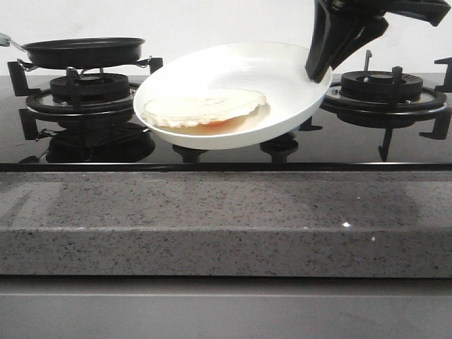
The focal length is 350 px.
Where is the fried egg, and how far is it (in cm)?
(232, 109), 26.7 cm
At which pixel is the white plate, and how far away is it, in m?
(234, 94), 0.551 m
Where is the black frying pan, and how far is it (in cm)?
(68, 53), 43.0 cm
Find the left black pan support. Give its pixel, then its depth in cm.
(44, 110), 45.7 cm
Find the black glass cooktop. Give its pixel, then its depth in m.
(326, 146), 0.488 m
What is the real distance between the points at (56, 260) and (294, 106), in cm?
22.4
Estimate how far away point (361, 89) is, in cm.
48.3
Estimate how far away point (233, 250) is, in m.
0.24
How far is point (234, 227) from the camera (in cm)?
23.2
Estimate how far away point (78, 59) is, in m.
0.44
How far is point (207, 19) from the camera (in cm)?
74.4
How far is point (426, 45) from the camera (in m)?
0.76
